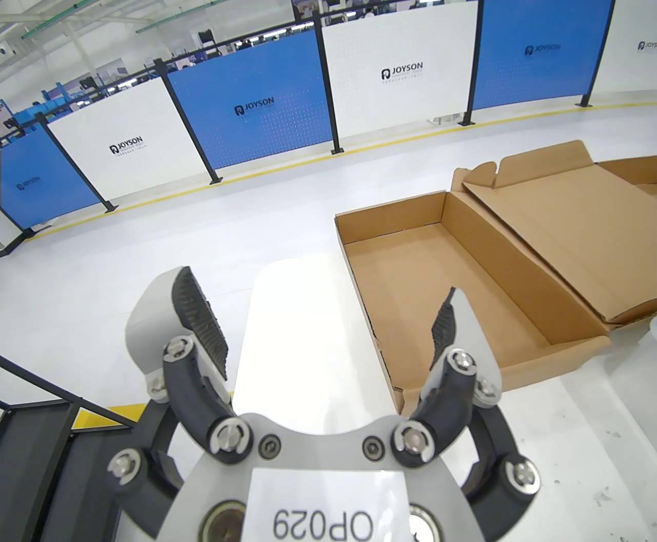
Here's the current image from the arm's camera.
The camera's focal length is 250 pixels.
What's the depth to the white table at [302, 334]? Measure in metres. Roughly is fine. about 0.4 metres
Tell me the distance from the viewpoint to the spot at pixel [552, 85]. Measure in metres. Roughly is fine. about 2.4 metres
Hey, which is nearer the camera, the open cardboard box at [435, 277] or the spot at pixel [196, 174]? the open cardboard box at [435, 277]
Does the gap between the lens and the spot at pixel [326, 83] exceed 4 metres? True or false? false
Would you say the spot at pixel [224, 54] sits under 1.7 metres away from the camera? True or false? false
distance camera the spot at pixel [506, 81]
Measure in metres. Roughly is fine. about 2.4 metres
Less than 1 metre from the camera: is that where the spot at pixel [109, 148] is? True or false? false
